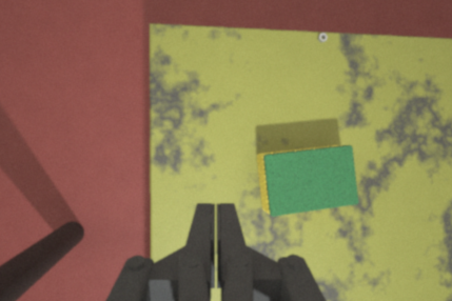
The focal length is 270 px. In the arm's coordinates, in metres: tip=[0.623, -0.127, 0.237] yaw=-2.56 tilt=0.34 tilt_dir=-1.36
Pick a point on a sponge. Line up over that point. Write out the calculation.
Sponge: at (307, 179)
Going straight down, the gripper lands at: (193, 175)
Offset right in the picture: about 0.126 m
Offset up in the picture: about -0.004 m
Picture right, in the arm's axes = (cos(yaw), sin(yaw)) = (cos(-2.56), sin(-2.56)) = (-0.836, -0.549)
Picture up, in the arm's axes = (-sin(yaw), cos(yaw)) = (0.549, -0.836)
Move = offset right * picture right + offset up * picture up = 0.126 * (-0.836, -0.549) + (-0.004) * (0.549, -0.836) = (-0.108, -0.066) m
Goal = tip + move = (0.623, -0.127) + (-0.108, -0.066) = (0.515, -0.193) m
Distance to move = sqrt((-0.108)^2 + (-0.066)^2) = 0.127 m
Lined up already (within 0.02 m)? 0.127 >= 0.02, so no
